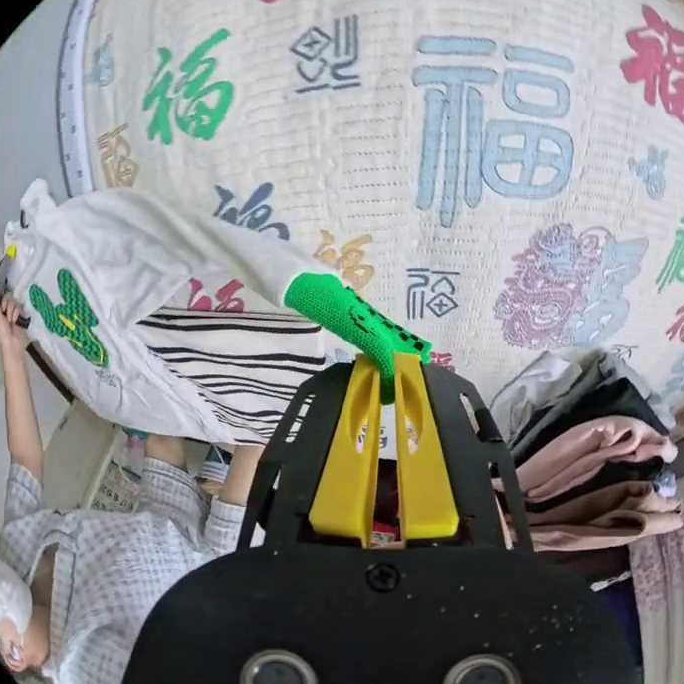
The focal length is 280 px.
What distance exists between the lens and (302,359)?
431 mm

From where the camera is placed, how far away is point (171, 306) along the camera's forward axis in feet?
1.349

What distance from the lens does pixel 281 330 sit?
1.285 ft

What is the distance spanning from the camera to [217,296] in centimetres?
38.5

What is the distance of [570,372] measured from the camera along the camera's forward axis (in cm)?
35.6

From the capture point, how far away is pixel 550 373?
1.192 ft

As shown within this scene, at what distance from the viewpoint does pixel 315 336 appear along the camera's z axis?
394 millimetres

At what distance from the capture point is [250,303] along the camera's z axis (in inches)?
15.12
